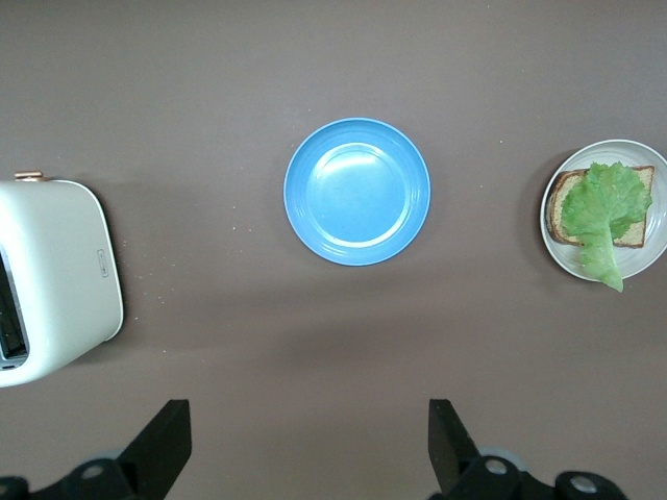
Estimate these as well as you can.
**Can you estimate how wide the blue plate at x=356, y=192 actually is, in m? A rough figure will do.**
0.20 meters.

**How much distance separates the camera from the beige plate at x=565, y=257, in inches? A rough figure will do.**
23 inches.

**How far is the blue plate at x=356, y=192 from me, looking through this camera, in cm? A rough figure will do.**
56 centimeters.

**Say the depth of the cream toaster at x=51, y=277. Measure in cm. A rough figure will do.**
44 centimeters.

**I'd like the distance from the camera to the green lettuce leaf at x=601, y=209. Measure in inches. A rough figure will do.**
21 inches.

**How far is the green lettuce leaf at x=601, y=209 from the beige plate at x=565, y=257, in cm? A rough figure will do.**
8 centimeters.

